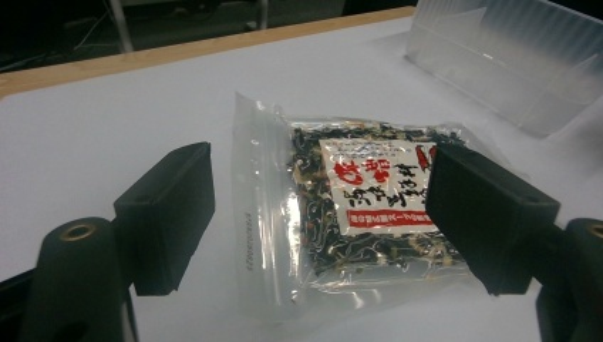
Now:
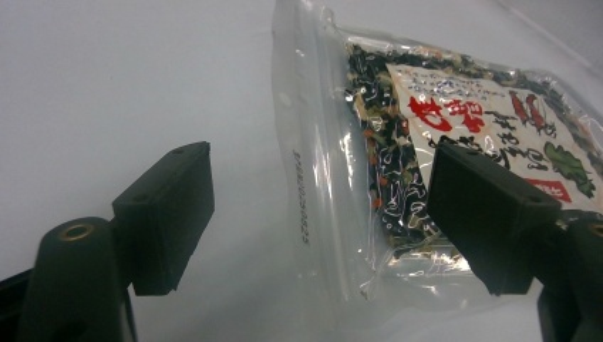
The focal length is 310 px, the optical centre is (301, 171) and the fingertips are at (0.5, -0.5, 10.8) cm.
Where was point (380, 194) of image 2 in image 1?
[307, 234]
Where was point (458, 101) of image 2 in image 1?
[371, 160]
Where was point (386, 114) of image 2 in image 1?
[315, 178]
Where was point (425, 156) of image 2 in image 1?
[341, 204]
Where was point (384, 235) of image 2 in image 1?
[308, 260]
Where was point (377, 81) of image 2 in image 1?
[310, 154]
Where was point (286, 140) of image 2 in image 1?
[240, 206]
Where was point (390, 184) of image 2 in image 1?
[314, 227]
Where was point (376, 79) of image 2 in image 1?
[310, 152]
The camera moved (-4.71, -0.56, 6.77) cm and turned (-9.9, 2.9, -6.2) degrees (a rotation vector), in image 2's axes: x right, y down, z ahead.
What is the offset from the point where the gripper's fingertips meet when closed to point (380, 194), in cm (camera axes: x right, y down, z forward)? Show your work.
In image 1: (307, 234)
Lens distortion: small
With the camera's turn undone = (307, 234) rotated by (9.9, -2.9, 6.2) degrees = (287, 179)
Shift in x = 287 − 380 = -93 px
Pixels from centre = 287 − 301 = -14 px
Depth = (focal length × move right − pixels from centre × move ahead) / shift = (310 × (-4.71) − (-14) × 6.77) / (-93) = (-1460.1 − (-94.78)) / (-93) = -1365.32 / (-93) = 14.7 cm
Right of the camera = (x − centre x) × depth / focal length = (380 − 301) × 14.7 / 310 = 3.7 cm
Down from the camera = (y − centre y) × depth / focal length = (194 − 171) × 14.7 / 310 = 1.1 cm
From the fingertips = (right, down, depth) − fingertips = (3.7, 1.1, 14.7) − (0.5, -0.5, 10.8) = (3.2, 1.6, 3.9) cm
Would closing now pinch that exact spot? no
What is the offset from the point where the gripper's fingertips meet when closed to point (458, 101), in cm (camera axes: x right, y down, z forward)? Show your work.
In image 1: (371, 160)
Lens distortion: small
With the camera's turn undone = (371, 160) rotated by (9.9, -2.9, 6.2) degrees = (360, 113)
Shift in x = 360 − 458 = -98 px
Pixels from centre = 360 − 301 = 59 px
Depth = (focal length × move right − pixels from centre × move ahead) / shift = (310 × (-4.71) − 59 × 6.77) / (-98) = (-1460.1 − 399.43) / (-98) = -1859.53 / (-98) = 19.0 cm
Right of the camera = (x − centre x) × depth / focal length = (458 − 301) × 19.0 / 310 = 9.6 cm
Down from the camera = (y − centre y) × depth / focal length = (101 − 171) × 19.0 / 310 = -4.3 cm
From the fingertips = (right, down, depth) − fingertips = (9.6, -4.3, 19.0) − (0.5, -0.5, 10.8) = (9.1, -3.8, 8.2) cm
Would closing now pinch that exact spot? no
